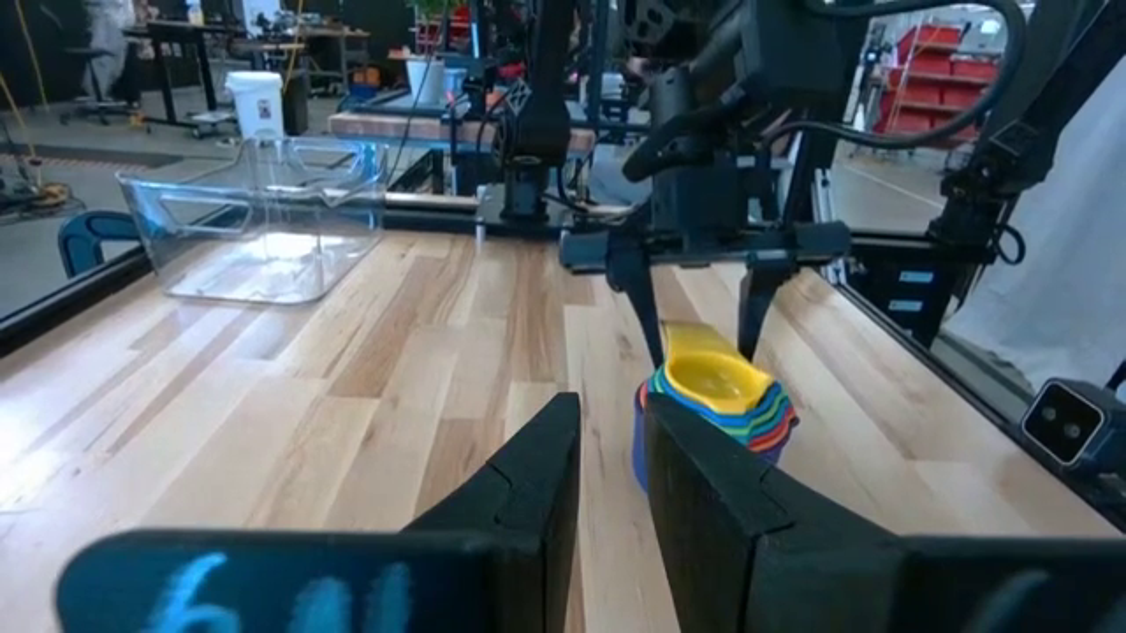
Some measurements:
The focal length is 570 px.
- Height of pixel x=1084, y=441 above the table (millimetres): 31
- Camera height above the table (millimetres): 235
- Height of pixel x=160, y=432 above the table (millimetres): 0
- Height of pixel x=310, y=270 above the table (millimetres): 28
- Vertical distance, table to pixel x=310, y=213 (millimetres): 83
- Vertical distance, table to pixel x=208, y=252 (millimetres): 44
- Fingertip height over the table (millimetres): 170
